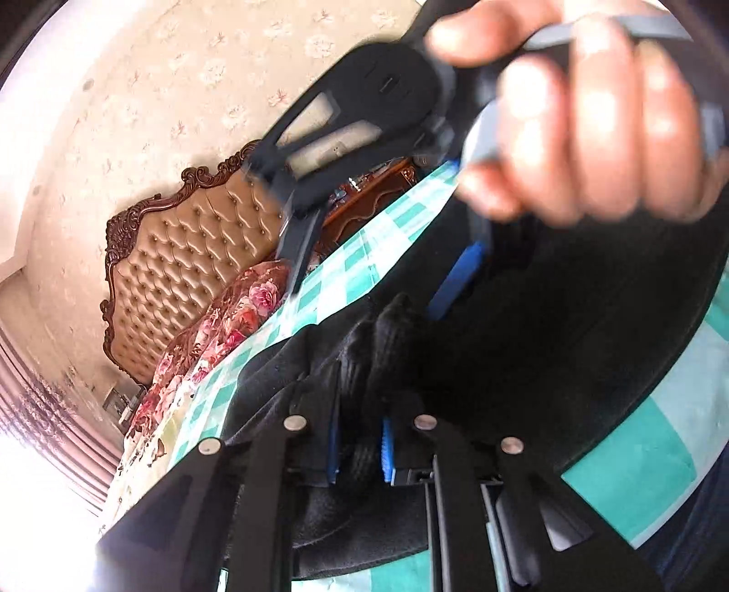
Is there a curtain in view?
Yes, on the left.

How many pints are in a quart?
Two pints.

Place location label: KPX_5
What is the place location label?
The place location label is KPX_5.

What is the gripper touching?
It is pinching a bunched-up part of a black cloth.

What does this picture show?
A gripper at work on dark fabric over a checked bed cover, with a hand holding another black device in a bedroom.

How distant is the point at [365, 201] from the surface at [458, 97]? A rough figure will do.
1.06 metres.

